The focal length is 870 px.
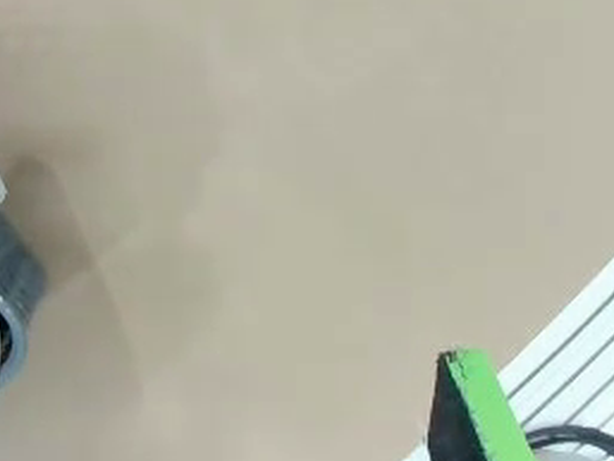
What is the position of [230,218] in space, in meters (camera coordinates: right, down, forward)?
(-0.044, -0.007, 0.504)

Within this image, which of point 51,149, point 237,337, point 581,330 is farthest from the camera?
point 581,330

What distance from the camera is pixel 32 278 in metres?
0.473

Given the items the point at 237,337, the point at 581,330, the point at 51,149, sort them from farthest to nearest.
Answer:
the point at 581,330 > the point at 237,337 > the point at 51,149

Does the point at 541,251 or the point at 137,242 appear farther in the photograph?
the point at 541,251

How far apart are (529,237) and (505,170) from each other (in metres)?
0.045

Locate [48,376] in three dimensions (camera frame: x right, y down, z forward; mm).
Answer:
(-154, 92, 507)

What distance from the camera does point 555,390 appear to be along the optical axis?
0.711 m

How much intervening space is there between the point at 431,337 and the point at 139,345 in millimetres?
178

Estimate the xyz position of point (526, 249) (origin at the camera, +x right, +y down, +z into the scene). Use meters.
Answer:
(0.138, 0.014, 0.531)

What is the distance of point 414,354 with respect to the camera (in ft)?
1.749

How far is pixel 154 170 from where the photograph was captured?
494mm

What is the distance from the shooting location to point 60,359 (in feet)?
1.661

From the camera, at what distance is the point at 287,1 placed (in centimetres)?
48.7

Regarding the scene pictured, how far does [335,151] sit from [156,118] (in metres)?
0.106

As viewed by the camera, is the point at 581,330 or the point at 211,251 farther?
the point at 581,330

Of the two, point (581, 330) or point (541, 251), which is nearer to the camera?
point (541, 251)

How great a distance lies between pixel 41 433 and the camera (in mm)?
513

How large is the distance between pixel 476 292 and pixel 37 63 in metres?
0.299

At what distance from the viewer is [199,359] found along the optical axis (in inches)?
20.33

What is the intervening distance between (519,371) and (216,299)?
0.309m

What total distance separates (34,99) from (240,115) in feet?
0.394

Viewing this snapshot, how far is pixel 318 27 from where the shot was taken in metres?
0.492
